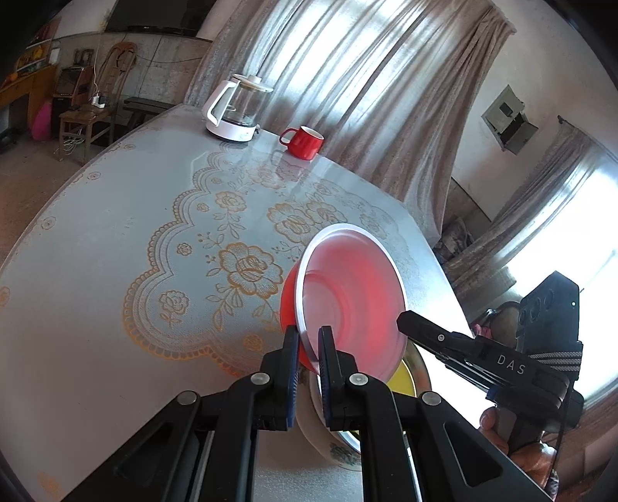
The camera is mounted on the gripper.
> Tell me how far into the scene the spot at (317, 205) sits, measured from the camera. Measure in cm.
50.9 cm
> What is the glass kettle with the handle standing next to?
The glass kettle is next to a red mug on the table.
> Guess how far the red bowl at (355, 294) is from the lens. Measure in cm.
18.6 cm
> Tell me by how much the spot at (430, 206) is farther from the camera than the round table at (116, 251). Measure in cm.
162.5 cm
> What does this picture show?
A black gripper reaches towards a pinkish-red bowl with a white rim on a floral-patterned table, with a kettle, a mug and curtains further back.
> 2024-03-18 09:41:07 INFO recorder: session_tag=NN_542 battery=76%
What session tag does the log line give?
The session tag is NN_542.
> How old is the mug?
Can't tell from the photo.
> Identify the one closer to the camera: the spot at (428, 328) or the spot at (497, 220).
the spot at (428, 328)
